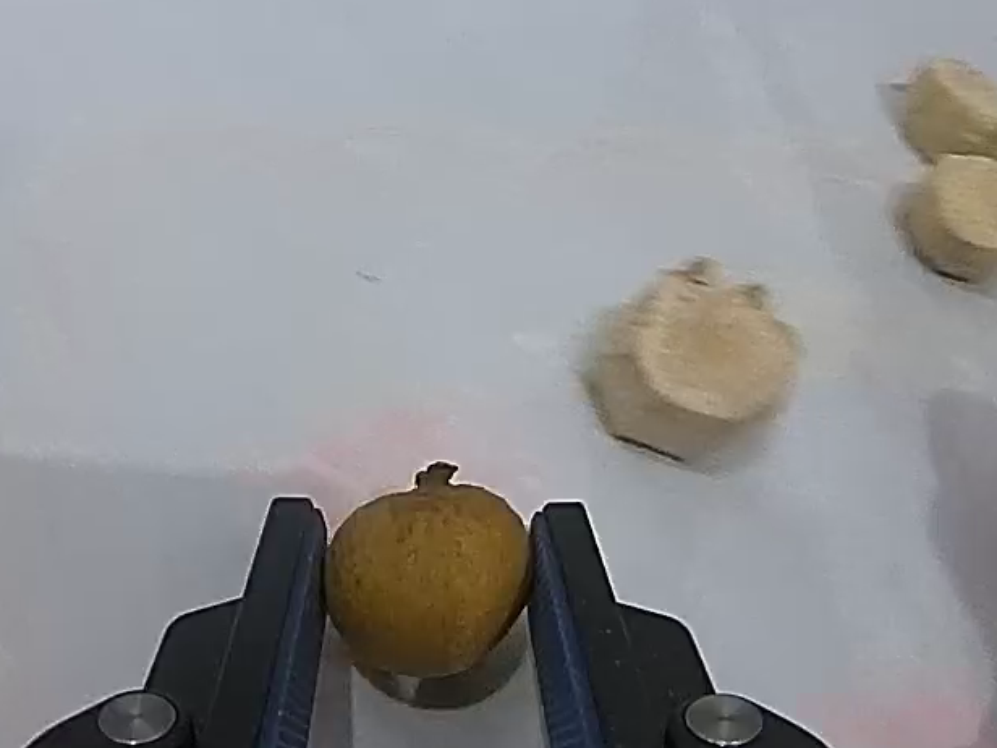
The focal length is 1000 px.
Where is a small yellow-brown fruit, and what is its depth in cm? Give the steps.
Pixel: (429, 569)
Edge pixels: (339, 631), (523, 524)
Size in pixels = sqrt((523 - 339)^2 + (631 - 524)^2) = 213 px
Physical size: about 2.5 cm
Depth = focal length * physical size / size in pixels = 1000 * 2.5 / 213 = 11.7 cm
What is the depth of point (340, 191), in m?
0.177
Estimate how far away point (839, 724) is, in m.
0.128
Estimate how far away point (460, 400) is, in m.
0.154
